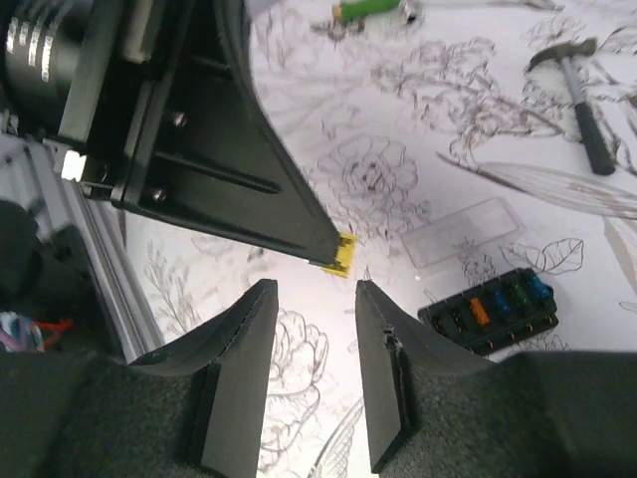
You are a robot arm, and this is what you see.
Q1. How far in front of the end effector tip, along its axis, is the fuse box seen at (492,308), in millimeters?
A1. Approximately 66 millimeters.

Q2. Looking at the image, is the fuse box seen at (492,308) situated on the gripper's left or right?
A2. Right.

